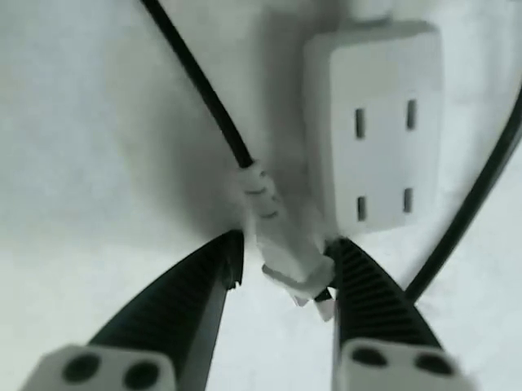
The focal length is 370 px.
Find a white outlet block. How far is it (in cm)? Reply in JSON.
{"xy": [372, 89], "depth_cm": 9.6}
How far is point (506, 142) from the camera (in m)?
0.115
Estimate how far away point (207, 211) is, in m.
0.119
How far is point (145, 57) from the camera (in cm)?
9.8
